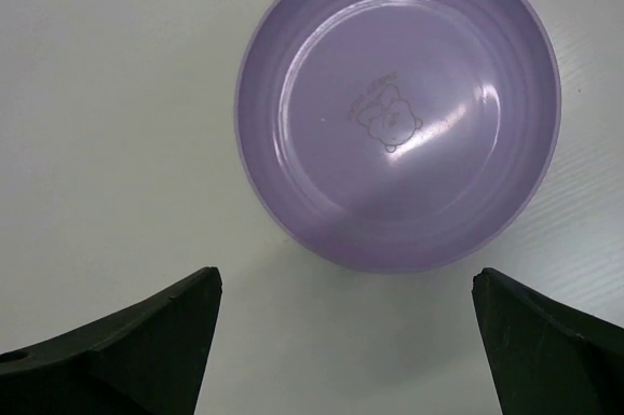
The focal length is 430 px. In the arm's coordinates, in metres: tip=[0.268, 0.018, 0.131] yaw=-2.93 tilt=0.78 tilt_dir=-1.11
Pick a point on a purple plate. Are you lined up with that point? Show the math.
Purple plate: pixel (399, 104)
Spot straight below the gripper: (396, 226)
Error right in the image ≈ 0.002 m
Error up in the image ≈ 0.080 m
Image right, in the arm's axes = (cos(yaw), sin(yaw)) = (cos(-2.93), sin(-2.93)) = (-0.978, -0.210)
Image up, in the arm's axes = (-sin(yaw), cos(yaw)) = (0.210, -0.978)
Move = error right × image right + error up × image up = 0.002 × (-0.978, -0.210) + 0.080 × (0.210, -0.978) = (0.015, -0.079) m
Target = tip + move = (0.268, 0.018) + (0.015, -0.079) = (0.283, -0.061) m
Length of the move = √(0.015² + (-0.079)²) = 0.080 m
Lined up (within 0.02 m)? 0.080 ≥ 0.02, so no
